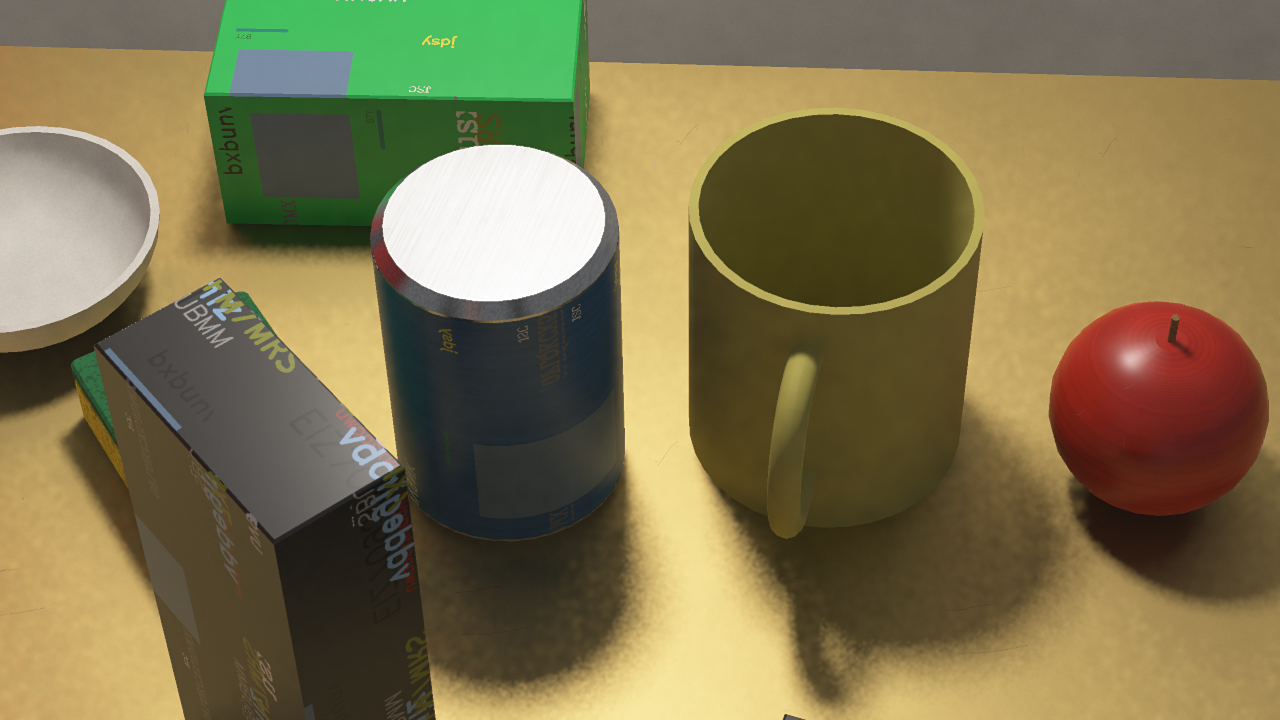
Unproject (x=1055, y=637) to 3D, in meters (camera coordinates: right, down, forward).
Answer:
(0.128, 0.085, 0.819)

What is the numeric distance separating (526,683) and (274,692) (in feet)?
0.418

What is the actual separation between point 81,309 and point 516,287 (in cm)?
18.3

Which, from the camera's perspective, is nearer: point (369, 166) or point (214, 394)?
point (214, 394)

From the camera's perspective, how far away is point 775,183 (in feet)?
2.796

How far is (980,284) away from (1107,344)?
10.5cm

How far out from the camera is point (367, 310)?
0.917 meters

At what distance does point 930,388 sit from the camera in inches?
32.15

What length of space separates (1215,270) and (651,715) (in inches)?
10.61

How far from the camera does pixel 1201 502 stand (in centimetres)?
82.7

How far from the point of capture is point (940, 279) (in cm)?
78.6

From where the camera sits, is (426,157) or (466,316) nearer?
(466,316)

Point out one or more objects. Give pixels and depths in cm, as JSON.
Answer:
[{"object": "mug", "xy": [825, 366], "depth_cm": 79.4}]

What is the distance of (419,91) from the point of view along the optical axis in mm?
900

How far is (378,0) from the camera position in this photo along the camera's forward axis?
932mm

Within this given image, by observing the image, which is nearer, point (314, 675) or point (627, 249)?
point (314, 675)

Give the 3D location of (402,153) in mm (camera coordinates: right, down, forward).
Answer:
(-82, -71, 917)

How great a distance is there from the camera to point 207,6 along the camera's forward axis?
1.135 metres
